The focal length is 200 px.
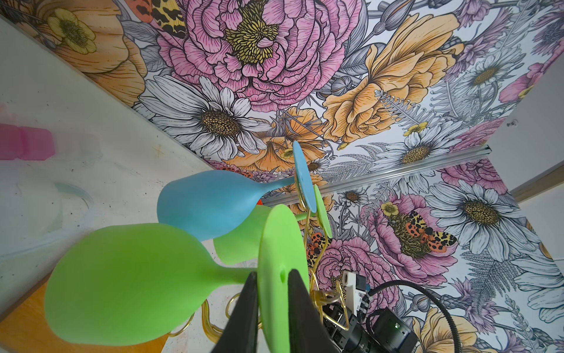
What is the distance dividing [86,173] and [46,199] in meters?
0.061

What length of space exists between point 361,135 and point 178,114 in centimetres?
54.2

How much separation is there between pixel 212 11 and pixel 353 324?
0.612m

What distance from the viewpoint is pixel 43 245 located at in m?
0.257

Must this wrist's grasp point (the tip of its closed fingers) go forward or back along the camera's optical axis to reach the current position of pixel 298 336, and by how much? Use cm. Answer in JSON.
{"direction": "back", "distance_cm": 3.1}

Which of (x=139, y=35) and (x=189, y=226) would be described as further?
(x=139, y=35)

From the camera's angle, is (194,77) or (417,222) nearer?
(194,77)

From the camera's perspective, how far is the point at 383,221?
2.732 ft

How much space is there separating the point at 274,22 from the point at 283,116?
0.219 m

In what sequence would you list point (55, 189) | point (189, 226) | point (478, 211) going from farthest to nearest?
point (478, 211)
point (55, 189)
point (189, 226)

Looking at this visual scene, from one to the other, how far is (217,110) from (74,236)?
0.335m

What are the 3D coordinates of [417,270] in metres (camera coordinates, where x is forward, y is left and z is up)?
(0.731, -0.524, -0.345)

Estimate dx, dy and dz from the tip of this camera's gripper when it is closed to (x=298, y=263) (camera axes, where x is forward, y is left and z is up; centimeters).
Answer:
(2.8, -1.4, -0.3)

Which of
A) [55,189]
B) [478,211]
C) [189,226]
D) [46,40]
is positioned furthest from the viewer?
[478,211]

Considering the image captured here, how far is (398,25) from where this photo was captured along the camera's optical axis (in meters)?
0.371

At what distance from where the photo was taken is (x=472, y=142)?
2.500 feet

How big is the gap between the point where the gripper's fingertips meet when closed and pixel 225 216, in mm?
137

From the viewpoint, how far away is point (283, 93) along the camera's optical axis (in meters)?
0.469

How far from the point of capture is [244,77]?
1.378 feet

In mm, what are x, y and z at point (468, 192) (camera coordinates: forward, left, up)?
(764, -745, -77)

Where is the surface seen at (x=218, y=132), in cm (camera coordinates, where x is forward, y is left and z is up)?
(54.8, 16.0, 9.9)

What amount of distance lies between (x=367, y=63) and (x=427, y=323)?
2.641ft

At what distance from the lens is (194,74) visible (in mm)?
400

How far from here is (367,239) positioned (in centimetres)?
82.8

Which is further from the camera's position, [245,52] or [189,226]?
[245,52]

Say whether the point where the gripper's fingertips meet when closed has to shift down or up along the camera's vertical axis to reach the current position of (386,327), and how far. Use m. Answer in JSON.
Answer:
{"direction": "down", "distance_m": 0.266}

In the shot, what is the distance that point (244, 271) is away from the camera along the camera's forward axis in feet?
0.371
